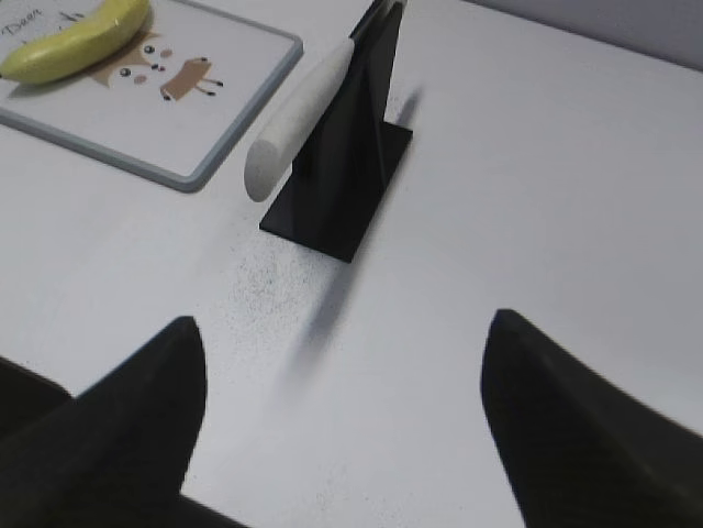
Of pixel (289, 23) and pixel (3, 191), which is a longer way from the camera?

pixel (289, 23)

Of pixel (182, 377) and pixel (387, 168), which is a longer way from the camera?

pixel (387, 168)

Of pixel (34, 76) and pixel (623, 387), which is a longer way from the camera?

pixel (34, 76)

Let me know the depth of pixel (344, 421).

about 344 mm

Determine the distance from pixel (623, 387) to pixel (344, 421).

about 194 mm

